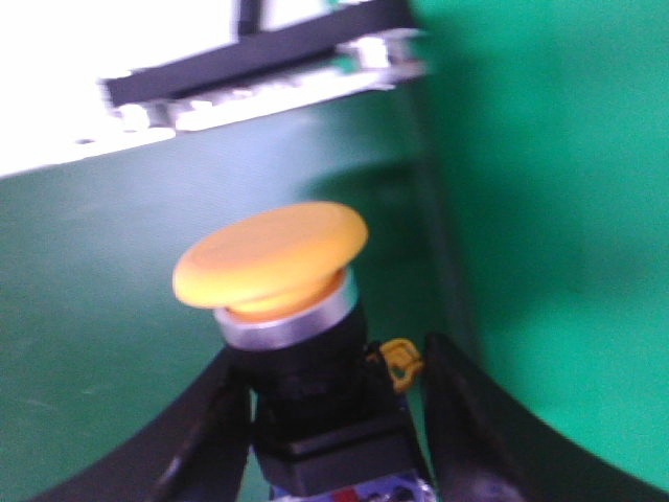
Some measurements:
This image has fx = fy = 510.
Find the distance between the surface at 45,434 and the camera.
Options: 10.3 centimetres | 19.4 centimetres
19.4 centimetres
How far is the surface at 199,478 from where the picture was taken?
Options: 2.9 centimetres | 6.7 centimetres | 4.4 centimetres
6.7 centimetres
Please compare the surface at 625,432 and the surface at 16,313 and say which is nearer to the camera.
Options: the surface at 16,313 | the surface at 625,432
the surface at 16,313
Range to the surface at 72,423?
Options: 92.7 centimetres | 19.2 centimetres | 42.2 centimetres
19.2 centimetres
Determine the distance from the surface at 45,434 to the surface at 16,313.
Options: 4.8 centimetres | 2.7 centimetres
4.8 centimetres
how far between the surface at 84,256 and the surface at 225,151
Options: 9.2 centimetres | 6.4 centimetres
6.4 centimetres
